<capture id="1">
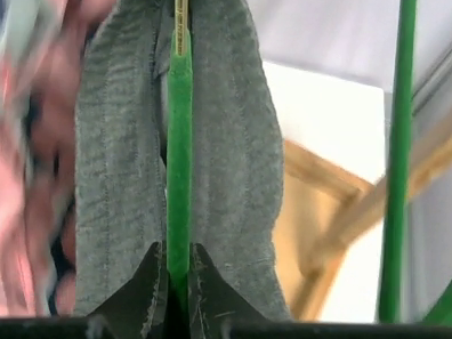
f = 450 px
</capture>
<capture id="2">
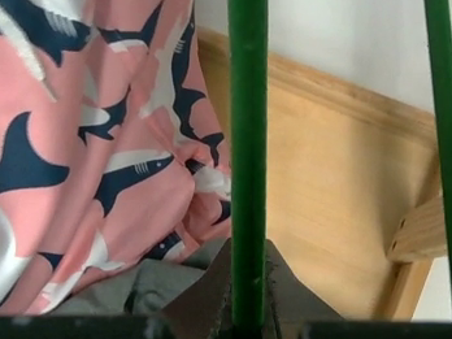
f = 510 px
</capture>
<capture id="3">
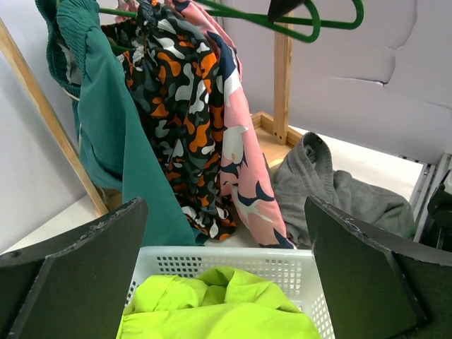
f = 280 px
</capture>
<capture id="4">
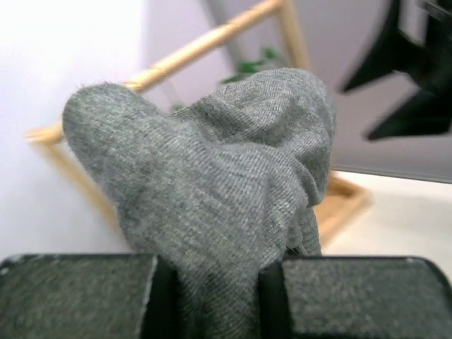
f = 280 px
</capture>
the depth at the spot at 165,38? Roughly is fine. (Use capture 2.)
375 mm

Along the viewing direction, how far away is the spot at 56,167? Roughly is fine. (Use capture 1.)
322 mm

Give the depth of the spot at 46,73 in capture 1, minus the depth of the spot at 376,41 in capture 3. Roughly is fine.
-423 mm

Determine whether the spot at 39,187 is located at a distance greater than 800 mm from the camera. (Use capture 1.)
no

